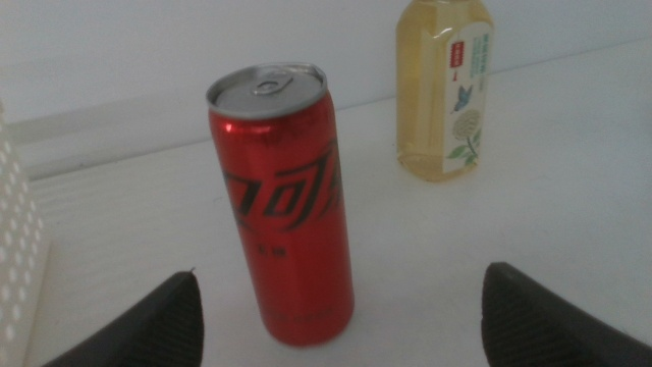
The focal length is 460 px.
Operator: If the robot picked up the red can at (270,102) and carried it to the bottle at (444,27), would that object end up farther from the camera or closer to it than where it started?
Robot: farther
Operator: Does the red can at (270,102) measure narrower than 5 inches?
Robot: yep
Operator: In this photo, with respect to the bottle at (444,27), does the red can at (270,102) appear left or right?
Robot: left
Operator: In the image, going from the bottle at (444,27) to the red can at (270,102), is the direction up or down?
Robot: down
